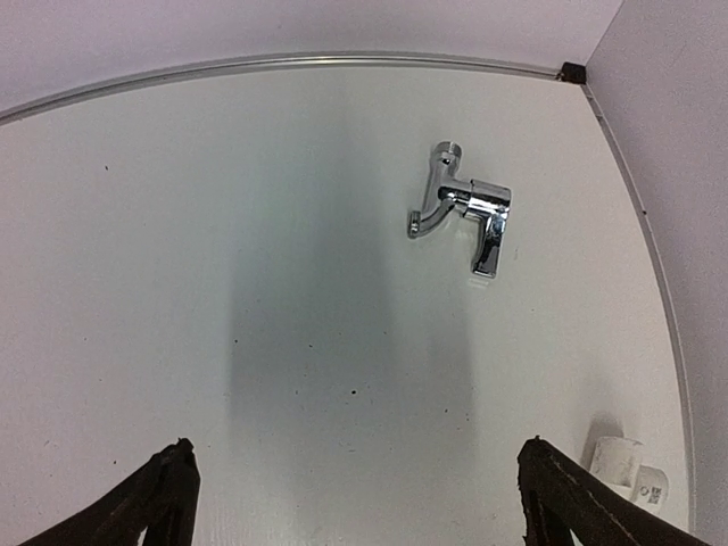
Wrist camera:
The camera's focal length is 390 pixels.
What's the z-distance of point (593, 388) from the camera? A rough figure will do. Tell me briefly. 23 centimeters or so.
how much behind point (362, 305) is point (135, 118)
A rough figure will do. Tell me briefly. By about 6 centimeters.
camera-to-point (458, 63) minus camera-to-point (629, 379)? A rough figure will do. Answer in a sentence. Point (458, 63) sits 13 centimeters further back.
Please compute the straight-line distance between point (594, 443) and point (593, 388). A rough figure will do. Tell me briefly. 4 centimeters
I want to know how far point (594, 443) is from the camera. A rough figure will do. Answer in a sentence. I'd estimate 22 centimeters.
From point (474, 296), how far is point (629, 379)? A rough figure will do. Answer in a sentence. They're about 14 centimeters apart.
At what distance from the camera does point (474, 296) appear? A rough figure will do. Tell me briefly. Roughly 26 centimeters.
